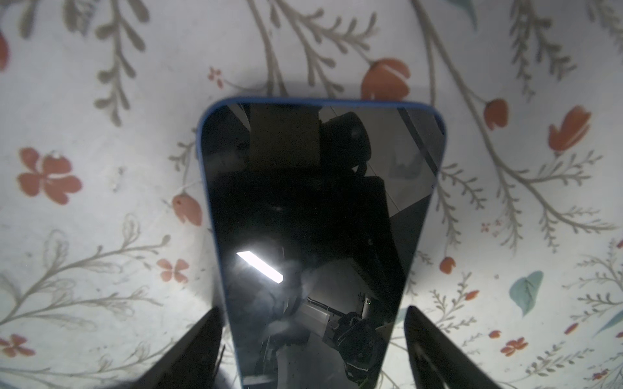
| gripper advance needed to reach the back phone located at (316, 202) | 6 millimetres |
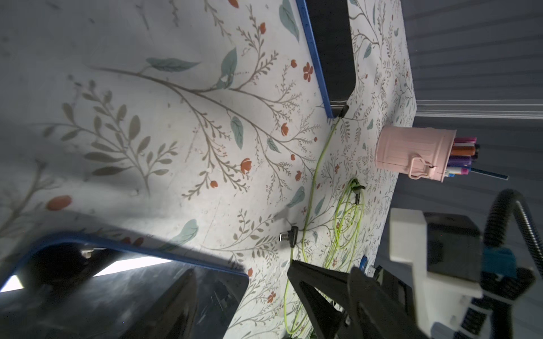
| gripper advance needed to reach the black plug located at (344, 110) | 192 millimetres |
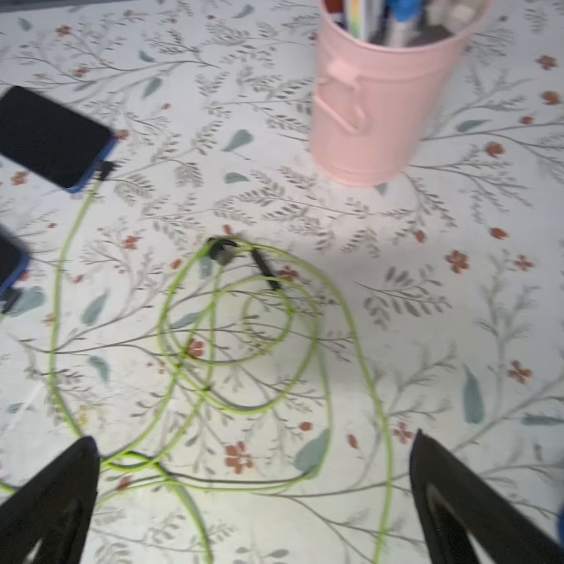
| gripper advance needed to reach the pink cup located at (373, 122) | 159 millimetres |
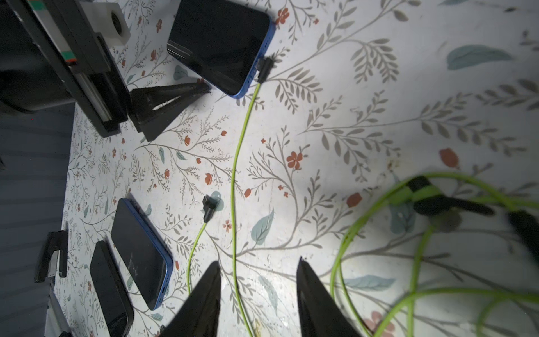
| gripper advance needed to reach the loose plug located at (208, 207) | 84 millimetres |
